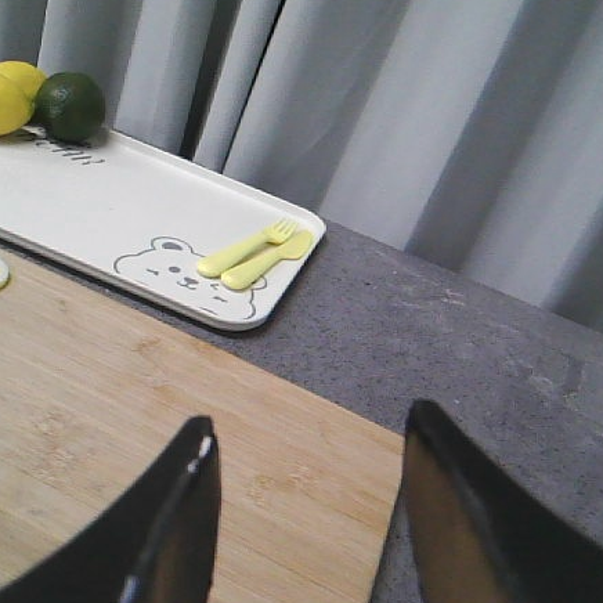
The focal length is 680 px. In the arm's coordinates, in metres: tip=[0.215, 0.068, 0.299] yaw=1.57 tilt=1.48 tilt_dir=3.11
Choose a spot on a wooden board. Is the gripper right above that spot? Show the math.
Wooden board: at (21, 403)
Where the gripper would land: below the image
Gap right in the image ≈ -0.107 m
Gap up in the image ≈ 0.193 m
Image right, in the arm's axes = (cos(yaw), sin(yaw)) = (cos(1.57), sin(1.57)) = (0.001, 1.000)
Image up, in the arm's axes = (-sin(yaw), cos(yaw)) = (-1.000, 0.001)
Move = gap right × image right + gap up × image up = -0.107 × (0.001, 1.000) + 0.193 × (-1.000, 0.001) = (-0.193, -0.107) m
Target = tip + move = (0.215, 0.068) + (-0.193, -0.107) = (0.022, -0.039) m
Length of the move = √((-0.193)² + (-0.107)²) = 0.221 m
Lined up (within 0.02 m)? 0.221 ≥ 0.02, so no
